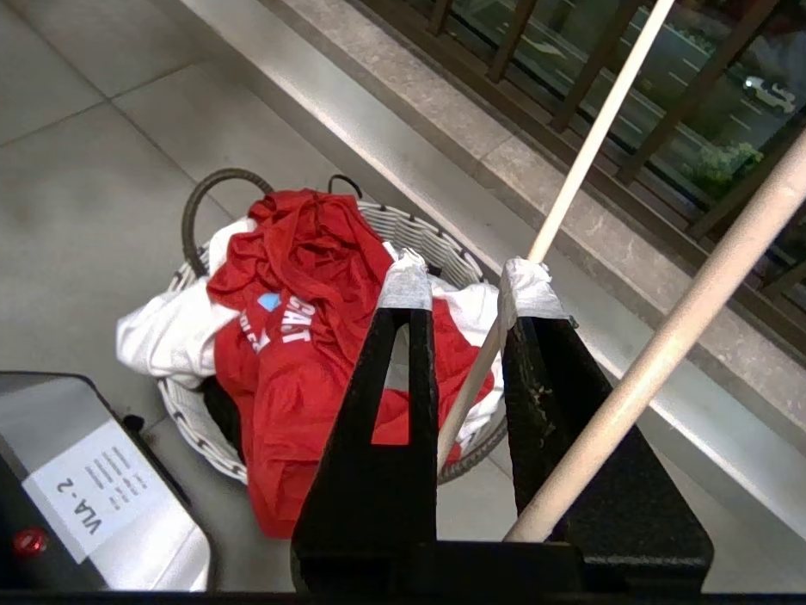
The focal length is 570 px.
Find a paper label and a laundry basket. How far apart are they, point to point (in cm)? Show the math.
Paper label: pixel (95, 485), depth ~ 55.8 cm
Laundry basket: pixel (402, 229), depth ~ 70.8 cm
Difference in the image plane ~ 40.6 cm
Depth difference = 70.8 - 55.8 = 15.0 cm
Distance = sqrt(difference in the image plane**2 + depth difference**2) = sqrt(40.6**2 + 15.0**2) = 43.3 cm
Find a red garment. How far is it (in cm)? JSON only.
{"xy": [298, 276], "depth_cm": 55.3}
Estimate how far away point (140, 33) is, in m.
1.175
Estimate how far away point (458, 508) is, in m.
0.868
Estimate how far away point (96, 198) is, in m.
0.980
